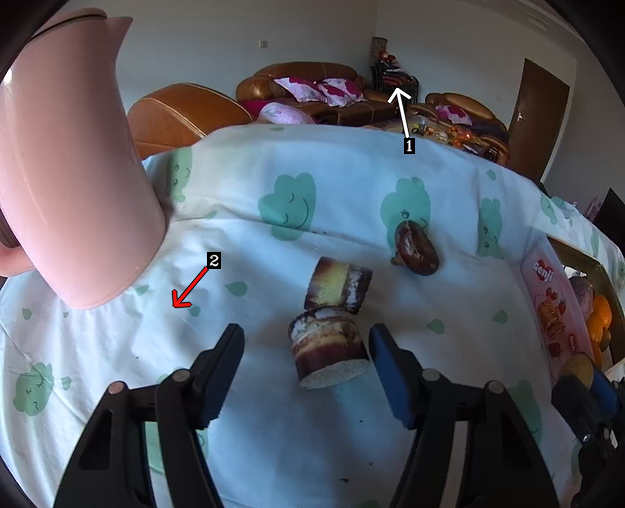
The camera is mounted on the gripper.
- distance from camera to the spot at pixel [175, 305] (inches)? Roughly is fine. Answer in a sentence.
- The image puts the spot at pixel [175, 305] at a depth of 5 in.
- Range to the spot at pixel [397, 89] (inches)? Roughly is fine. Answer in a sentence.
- The distance between the camera and the spot at pixel [397, 89] comes out to 107 in.
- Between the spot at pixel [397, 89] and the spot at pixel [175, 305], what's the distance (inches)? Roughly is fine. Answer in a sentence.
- The actual distance between the spot at pixel [397, 89] and the spot at pixel [175, 305] is close to 160 in.
